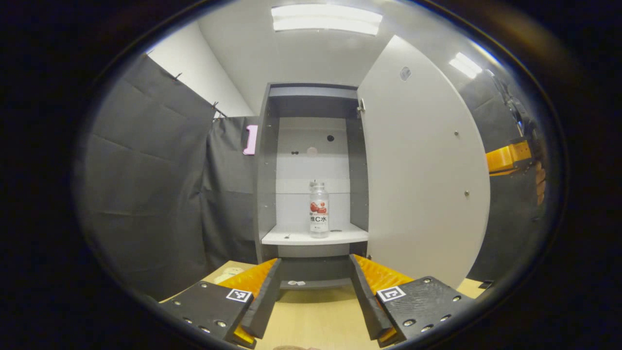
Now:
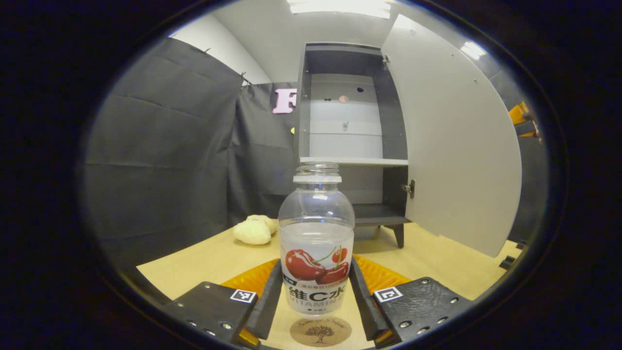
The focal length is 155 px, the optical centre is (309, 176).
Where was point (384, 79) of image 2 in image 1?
[357, 127]
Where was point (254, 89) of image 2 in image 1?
[225, 123]
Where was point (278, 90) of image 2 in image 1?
[249, 127]
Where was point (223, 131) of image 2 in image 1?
[194, 174]
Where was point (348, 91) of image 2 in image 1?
[318, 140]
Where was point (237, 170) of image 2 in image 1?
[210, 215]
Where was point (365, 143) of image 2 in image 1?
[331, 203]
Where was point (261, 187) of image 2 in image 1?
[234, 233]
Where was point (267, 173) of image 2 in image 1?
[239, 220]
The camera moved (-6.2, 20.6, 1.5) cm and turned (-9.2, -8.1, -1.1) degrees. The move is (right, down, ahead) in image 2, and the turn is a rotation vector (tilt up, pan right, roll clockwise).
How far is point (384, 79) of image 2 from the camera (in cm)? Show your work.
Same point in image 1: (357, 127)
Lens distortion: too large to triangulate
Depth by eye ≈ 54.0 cm
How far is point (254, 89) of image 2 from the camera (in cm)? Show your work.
Same point in image 1: (225, 123)
Lens distortion: too large to triangulate
Depth by eye ≈ 127.2 cm
